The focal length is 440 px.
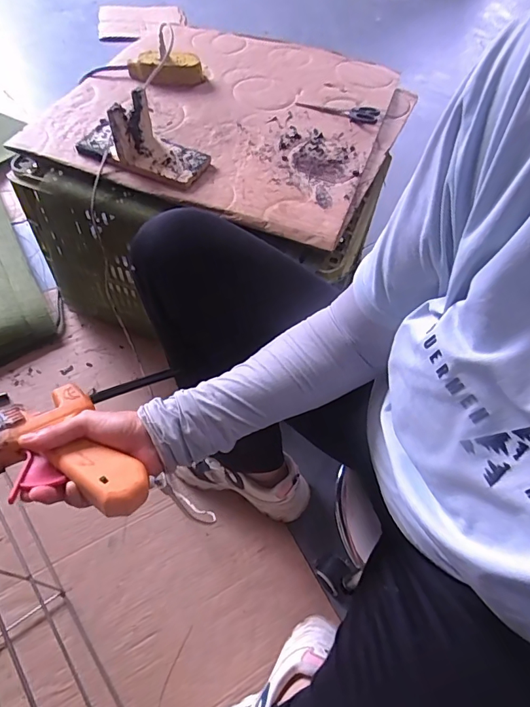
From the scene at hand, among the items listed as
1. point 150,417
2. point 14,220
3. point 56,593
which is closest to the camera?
point 150,417

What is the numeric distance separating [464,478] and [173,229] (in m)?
0.366

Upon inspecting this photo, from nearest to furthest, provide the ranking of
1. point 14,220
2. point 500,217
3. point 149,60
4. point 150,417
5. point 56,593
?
point 500,217 → point 150,417 → point 56,593 → point 149,60 → point 14,220

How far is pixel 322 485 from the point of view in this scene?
0.804 metres

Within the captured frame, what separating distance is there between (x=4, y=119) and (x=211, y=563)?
1.348m

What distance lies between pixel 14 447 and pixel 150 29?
6.080 feet

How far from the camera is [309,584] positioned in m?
0.697

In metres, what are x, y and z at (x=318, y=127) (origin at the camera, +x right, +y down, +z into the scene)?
(0.095, -0.395, 0.764)

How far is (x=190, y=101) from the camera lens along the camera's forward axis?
2.594 ft

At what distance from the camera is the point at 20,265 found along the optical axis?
3.148 ft

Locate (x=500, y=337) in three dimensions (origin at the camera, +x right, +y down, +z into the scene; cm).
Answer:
(13.6, -0.9, 25.1)

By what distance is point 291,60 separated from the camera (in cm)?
89.7

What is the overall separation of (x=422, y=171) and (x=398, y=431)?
189mm

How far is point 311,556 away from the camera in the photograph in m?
0.718

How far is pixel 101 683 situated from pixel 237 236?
25.13 inches

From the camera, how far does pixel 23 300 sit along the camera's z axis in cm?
89.5

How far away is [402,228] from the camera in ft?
1.016

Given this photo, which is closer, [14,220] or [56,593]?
[56,593]

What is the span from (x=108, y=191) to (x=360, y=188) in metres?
0.393

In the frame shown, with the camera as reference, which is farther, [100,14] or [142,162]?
[100,14]

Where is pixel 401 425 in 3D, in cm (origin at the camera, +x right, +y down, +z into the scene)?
(10.5, 5.6, 33.6)

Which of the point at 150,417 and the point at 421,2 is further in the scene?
the point at 421,2

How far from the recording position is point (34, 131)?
2.356 ft
